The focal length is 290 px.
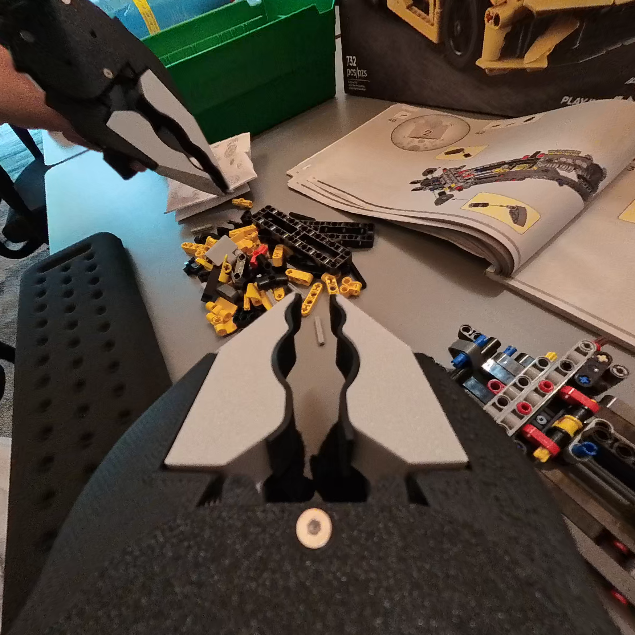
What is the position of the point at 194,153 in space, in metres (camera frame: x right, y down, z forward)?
(-0.115, -0.153, 0.280)

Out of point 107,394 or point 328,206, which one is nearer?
point 107,394

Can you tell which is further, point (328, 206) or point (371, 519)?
point (328, 206)

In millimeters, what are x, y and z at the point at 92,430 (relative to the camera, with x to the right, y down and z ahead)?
(-138, 70, 178)

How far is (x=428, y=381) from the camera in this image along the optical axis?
0.084 metres

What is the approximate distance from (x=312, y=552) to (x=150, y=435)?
0.152 ft

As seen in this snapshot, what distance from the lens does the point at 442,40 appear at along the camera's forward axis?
1.067 feet

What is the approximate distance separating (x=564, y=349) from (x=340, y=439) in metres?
0.145

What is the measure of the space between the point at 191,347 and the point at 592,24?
1.379 feet

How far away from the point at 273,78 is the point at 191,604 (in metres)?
0.495

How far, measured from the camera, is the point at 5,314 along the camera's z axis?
143.9cm

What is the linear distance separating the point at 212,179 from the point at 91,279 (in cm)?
14.3

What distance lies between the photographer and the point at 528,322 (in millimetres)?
187

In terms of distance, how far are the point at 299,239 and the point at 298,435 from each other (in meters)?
0.155

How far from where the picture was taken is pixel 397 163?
317mm

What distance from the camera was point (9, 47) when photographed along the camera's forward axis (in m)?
0.195

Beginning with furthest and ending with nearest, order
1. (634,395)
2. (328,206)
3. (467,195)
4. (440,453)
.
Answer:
1. (328,206)
2. (467,195)
3. (634,395)
4. (440,453)

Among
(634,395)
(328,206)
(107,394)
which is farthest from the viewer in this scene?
(328,206)

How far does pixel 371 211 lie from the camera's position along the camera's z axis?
0.268 meters

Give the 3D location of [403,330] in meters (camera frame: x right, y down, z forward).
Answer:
(0.060, 0.010, 0.201)

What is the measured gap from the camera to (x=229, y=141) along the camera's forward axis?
0.353 m

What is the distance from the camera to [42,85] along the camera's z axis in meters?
0.206

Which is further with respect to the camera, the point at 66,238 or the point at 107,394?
the point at 66,238
